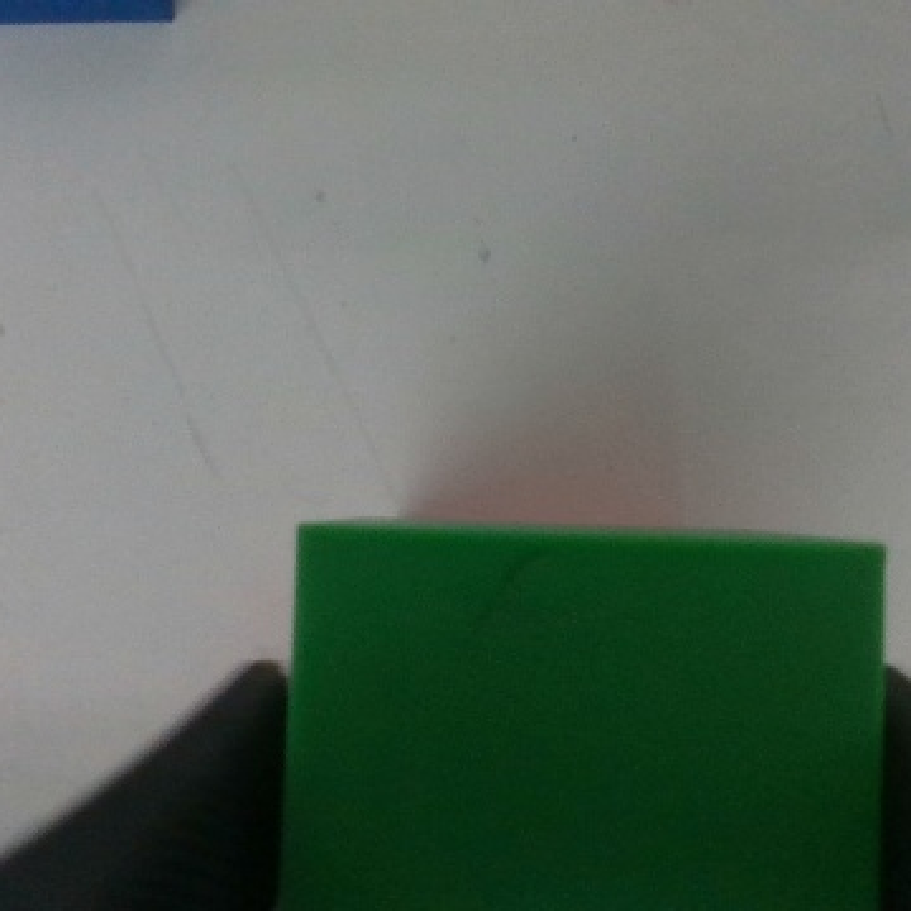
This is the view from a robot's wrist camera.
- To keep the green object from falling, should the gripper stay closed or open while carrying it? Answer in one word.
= Closed
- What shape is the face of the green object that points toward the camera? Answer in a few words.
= Roughly square
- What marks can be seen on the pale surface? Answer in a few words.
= Thin scratches and small specks
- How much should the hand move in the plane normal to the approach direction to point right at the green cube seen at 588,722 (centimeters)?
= right by 0.1, up by 1.4
